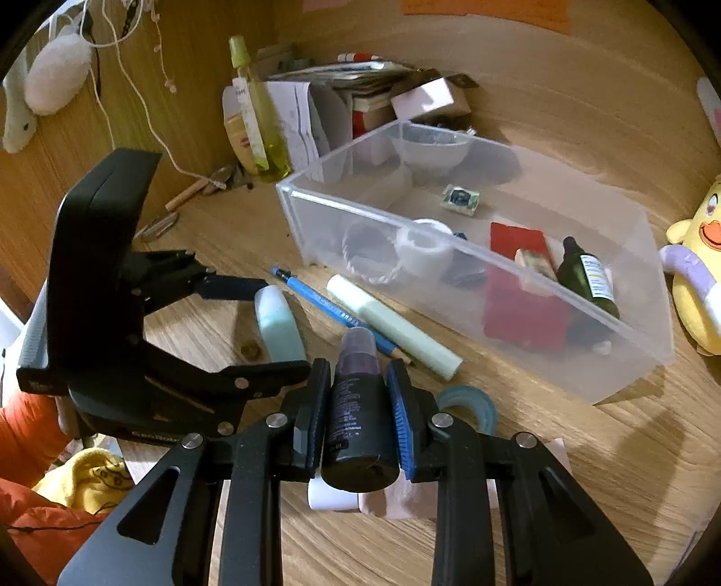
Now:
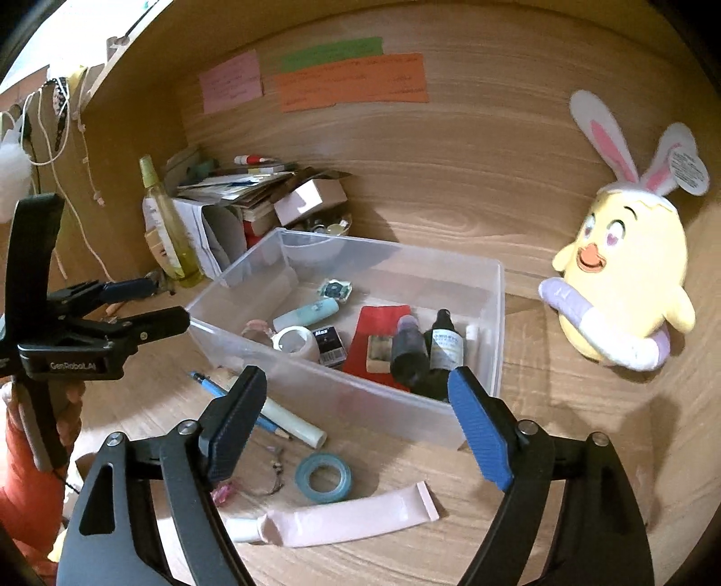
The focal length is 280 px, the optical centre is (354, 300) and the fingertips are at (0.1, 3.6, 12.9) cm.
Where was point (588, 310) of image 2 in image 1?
[714, 284]
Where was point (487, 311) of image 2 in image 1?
[623, 257]
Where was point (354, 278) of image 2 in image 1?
[481, 191]
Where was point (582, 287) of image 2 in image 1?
[707, 261]
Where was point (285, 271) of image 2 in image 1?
[401, 169]
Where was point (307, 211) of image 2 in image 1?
[431, 110]
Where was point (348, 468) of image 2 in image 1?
[493, 408]
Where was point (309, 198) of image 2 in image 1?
[437, 96]
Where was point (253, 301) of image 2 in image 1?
[365, 192]
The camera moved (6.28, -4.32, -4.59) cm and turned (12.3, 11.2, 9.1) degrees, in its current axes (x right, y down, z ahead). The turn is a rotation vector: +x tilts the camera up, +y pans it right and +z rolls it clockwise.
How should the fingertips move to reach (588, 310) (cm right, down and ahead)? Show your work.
In image 1: (714, 284)
Lens distortion: too large to triangulate
Depth ≈ 16.6 cm
Right of the camera ≈ 18.8 cm
Down from the camera ≈ 0.8 cm
Offset = (right, down, depth) - fingertips = (18.8, 0.8, 16.6) - (0.1, 3.6, 12.9) = (18.7, -2.8, 3.7) cm
Between the fingers? no
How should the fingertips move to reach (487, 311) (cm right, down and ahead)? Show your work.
In image 1: (623, 257)
Lens distortion: too large to triangulate
Depth ≈ 25.7 cm
Right of the camera ≈ 13.2 cm
Down from the camera ≈ 1.2 cm
Offset = (right, down, depth) - fingertips = (13.2, 1.2, 25.7) - (0.1, 3.6, 12.9) = (13.1, -2.4, 12.8) cm
Between the fingers? no
